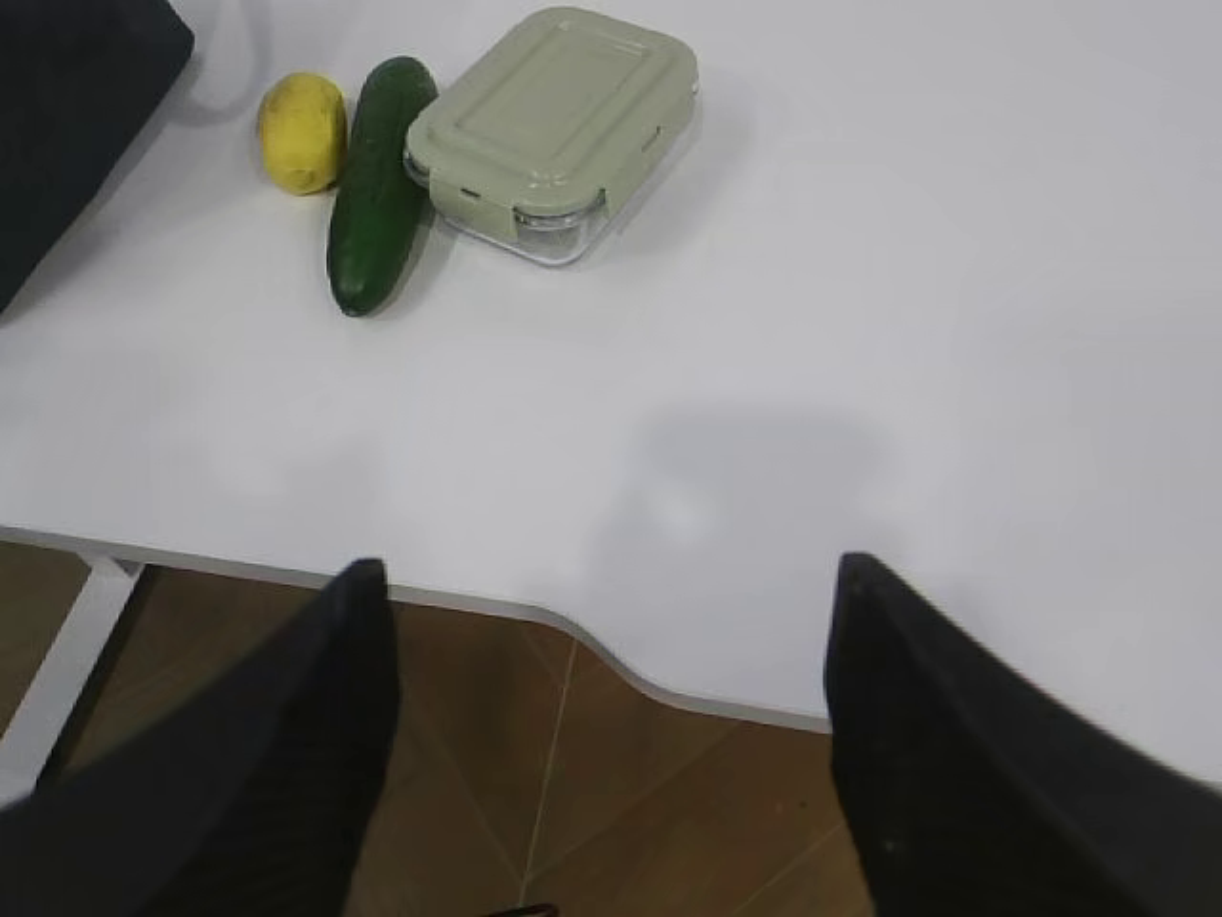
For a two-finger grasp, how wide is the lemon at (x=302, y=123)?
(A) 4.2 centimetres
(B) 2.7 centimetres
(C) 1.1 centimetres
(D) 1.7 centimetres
(A) 4.2 centimetres
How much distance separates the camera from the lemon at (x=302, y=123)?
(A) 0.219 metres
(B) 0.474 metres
(B) 0.474 metres
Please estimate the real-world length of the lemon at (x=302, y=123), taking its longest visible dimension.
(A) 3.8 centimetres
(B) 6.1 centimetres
(B) 6.1 centimetres
